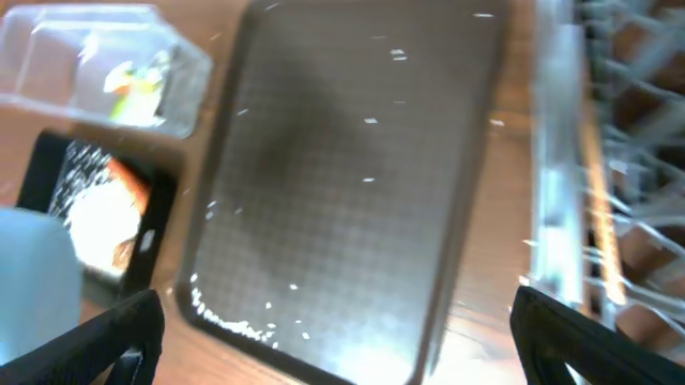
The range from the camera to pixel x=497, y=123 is 30.4 cm.
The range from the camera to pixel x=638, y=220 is 24.2 cm.
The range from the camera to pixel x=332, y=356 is 33.1 cm.
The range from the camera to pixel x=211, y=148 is 42.5 cm.
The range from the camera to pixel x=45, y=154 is 52.3 cm.
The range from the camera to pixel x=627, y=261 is 25.3 cm.
